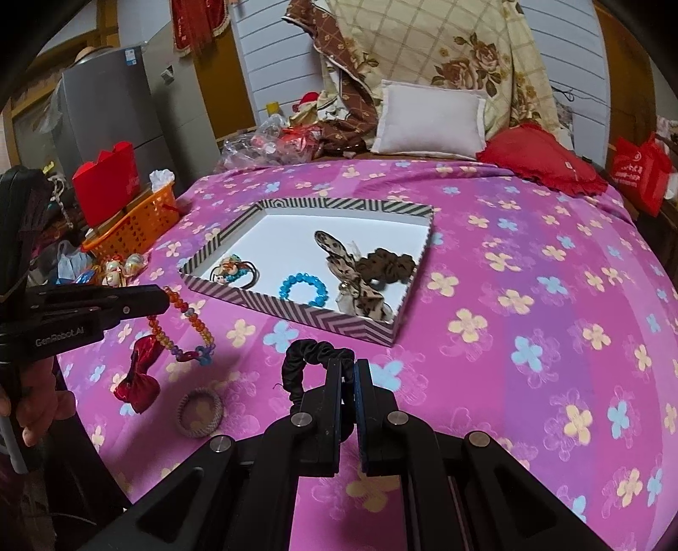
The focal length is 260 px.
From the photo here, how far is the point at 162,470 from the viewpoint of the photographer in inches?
6.73

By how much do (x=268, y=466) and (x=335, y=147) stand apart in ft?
3.328

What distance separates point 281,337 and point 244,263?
5.86 inches

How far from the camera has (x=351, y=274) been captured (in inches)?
11.44

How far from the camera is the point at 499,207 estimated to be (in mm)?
398

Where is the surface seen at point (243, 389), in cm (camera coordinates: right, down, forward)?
(-9.5, 8.6, 23.2)

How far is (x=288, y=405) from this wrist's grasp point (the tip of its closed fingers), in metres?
0.112

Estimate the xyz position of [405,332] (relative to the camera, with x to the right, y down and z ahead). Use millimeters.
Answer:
(63, 31, 250)

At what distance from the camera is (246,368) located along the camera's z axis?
250 millimetres

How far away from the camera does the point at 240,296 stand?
0.293 m

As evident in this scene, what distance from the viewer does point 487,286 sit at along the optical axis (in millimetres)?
272

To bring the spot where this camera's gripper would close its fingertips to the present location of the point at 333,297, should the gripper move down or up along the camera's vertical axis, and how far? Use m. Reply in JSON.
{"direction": "up", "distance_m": 0.041}

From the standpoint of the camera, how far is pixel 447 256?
1.054 ft

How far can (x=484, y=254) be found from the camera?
1.028ft

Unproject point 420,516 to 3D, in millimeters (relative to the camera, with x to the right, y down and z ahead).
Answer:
(16, 43, 37)

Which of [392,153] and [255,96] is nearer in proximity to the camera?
[392,153]

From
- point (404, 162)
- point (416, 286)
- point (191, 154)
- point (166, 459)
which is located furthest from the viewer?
point (191, 154)

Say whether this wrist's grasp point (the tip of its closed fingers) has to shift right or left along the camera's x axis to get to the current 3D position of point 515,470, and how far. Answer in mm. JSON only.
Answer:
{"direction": "right", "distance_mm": 43}

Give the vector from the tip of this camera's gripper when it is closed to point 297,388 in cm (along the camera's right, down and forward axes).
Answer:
(-2.5, 1.1, 0.7)

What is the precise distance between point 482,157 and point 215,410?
90.6 centimetres

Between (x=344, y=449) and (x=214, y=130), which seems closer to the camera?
(x=344, y=449)

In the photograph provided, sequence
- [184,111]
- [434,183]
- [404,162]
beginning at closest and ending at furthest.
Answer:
[434,183], [404,162], [184,111]

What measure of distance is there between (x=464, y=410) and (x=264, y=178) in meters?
0.790

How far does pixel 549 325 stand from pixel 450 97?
3.128ft

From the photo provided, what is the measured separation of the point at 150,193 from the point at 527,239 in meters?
0.852

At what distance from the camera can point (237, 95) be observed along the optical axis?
100.1 cm
